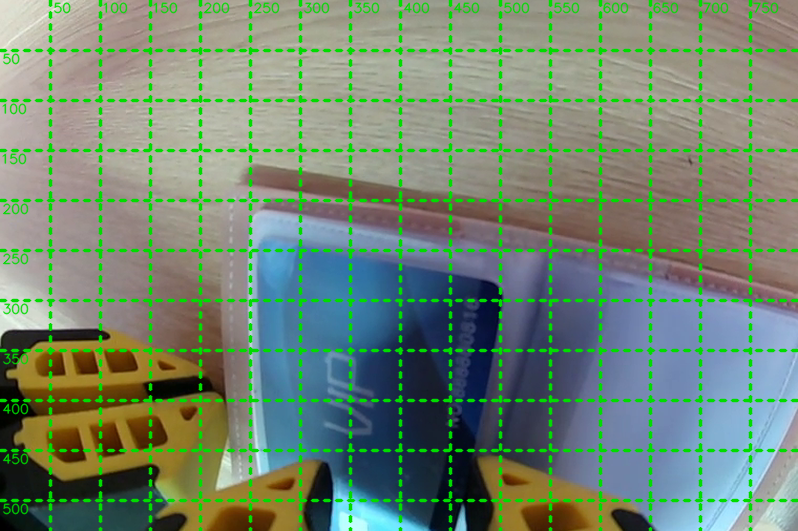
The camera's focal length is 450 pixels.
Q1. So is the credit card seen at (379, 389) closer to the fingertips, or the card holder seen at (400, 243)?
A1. the credit card

